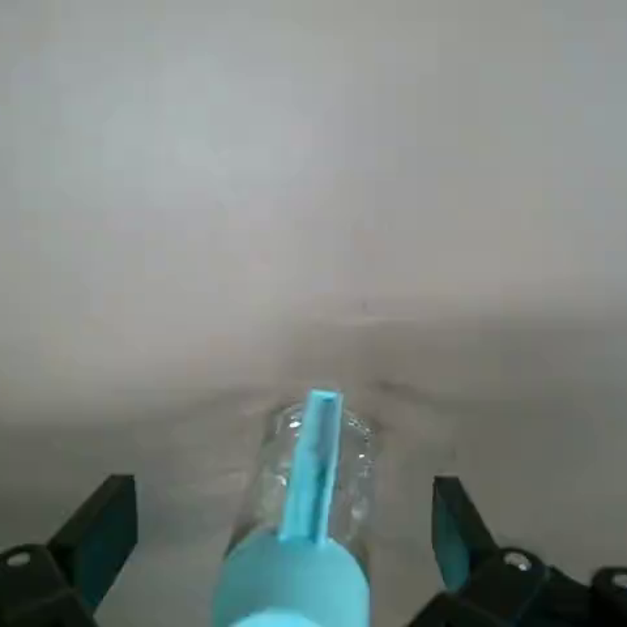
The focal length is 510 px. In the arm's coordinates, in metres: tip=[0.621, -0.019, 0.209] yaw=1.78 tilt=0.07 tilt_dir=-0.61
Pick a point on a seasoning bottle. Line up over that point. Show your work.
Seasoning bottle: at (302, 521)
Where the gripper would land: (322, 340)
Offset right in the image ≈ -0.001 m
Offset up in the image ≈ -0.047 m
Image right, in the arm's axes = (cos(yaw), sin(yaw)) = (cos(1.78), sin(1.78)) = (-0.208, 0.978)
Image up, in the arm's axes = (-sin(yaw), cos(yaw)) = (-0.978, -0.208)
Move = offset right × image right + offset up × image up = -0.001 × (-0.208, 0.978) + (-0.047) × (-0.978, -0.208) = (0.046, 0.009) m
Target = tip + move = (0.621, -0.019) + (0.046, 0.009) = (0.667, -0.010) m
Distance to move = √(0.046² + 0.009²) = 0.047 m
Lined up before the move (within 0.02 m)? 0.047 ≥ 0.02, so no
